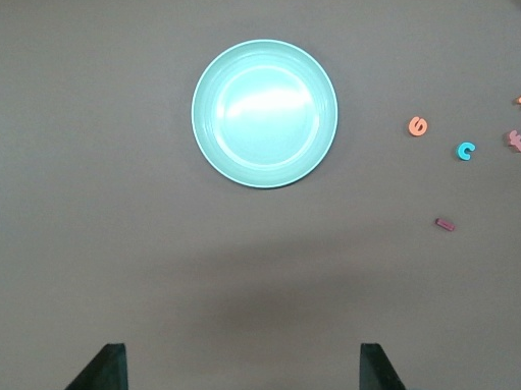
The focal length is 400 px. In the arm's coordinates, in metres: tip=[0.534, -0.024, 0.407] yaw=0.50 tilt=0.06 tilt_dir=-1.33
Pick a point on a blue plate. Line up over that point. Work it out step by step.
Blue plate: at (264, 109)
Where the gripper would land: (267, 203)
Gap right in the image ≈ -0.001 m
Gap up in the image ≈ 0.134 m
Image right, in the arm's axes = (cos(yaw), sin(yaw)) = (cos(0.50), sin(0.50)) = (0.878, 0.479)
Image up, in the arm's axes = (-sin(yaw), cos(yaw)) = (-0.479, 0.878)
Move = gap right × image right + gap up × image up = -0.001 × (0.878, 0.479) + 0.134 × (-0.479, 0.878) = (-0.065, 0.117) m
New position = tip + move = (0.534, -0.024) + (-0.065, 0.117) = (0.469, 0.093) m
Distance to move = √((-0.065)² + 0.117²) = 0.134 m
Lined up to begin with (within 0.02 m)? 0.134 ≥ 0.02, so no
